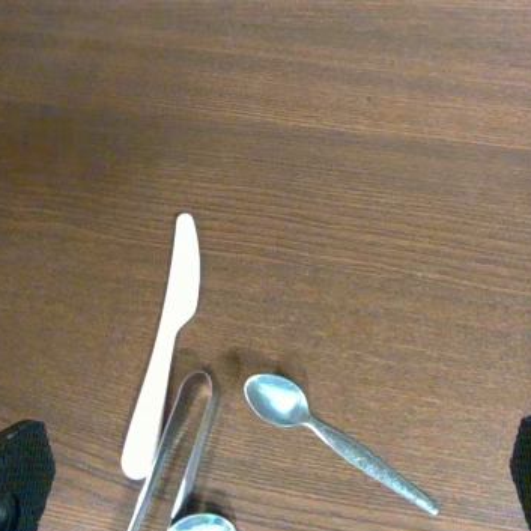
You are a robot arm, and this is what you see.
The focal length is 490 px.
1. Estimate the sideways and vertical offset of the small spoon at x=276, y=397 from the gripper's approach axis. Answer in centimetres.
0.6 to the left and 13.3 down
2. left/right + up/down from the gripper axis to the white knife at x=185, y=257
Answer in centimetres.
7.1 to the left and 7.1 down
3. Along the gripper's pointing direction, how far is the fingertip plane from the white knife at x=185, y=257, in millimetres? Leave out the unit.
243
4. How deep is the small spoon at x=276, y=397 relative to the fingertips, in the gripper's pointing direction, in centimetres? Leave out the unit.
16.9
